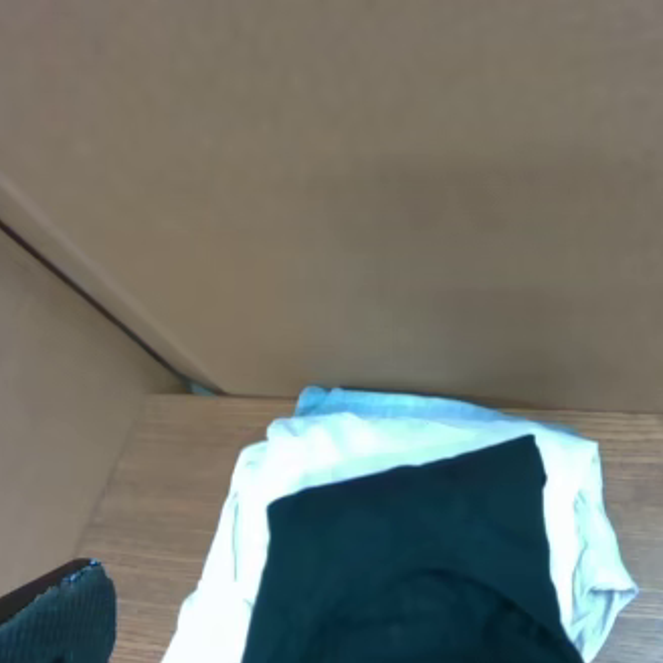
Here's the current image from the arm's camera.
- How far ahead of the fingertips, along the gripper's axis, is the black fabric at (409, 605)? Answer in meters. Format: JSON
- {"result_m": 0.206}
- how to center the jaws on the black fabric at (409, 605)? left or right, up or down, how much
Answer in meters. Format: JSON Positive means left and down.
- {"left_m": 0.012, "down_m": 0.216}
